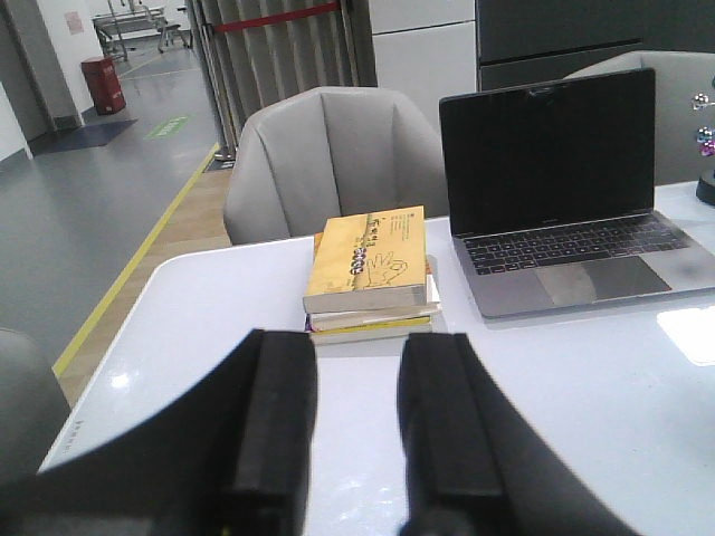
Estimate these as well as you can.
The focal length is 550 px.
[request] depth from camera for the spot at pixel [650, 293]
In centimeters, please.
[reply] It's roughly 64.1 cm from the lens.
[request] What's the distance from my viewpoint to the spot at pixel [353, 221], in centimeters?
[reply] The spot at pixel [353, 221] sits about 79.7 cm away.
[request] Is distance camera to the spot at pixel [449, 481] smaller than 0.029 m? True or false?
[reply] False
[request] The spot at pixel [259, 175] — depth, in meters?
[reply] 1.106 m.
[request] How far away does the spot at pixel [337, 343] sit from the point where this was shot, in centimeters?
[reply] The camera is 65.5 cm from the spot at pixel [337, 343].
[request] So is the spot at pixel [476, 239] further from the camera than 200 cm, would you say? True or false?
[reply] False
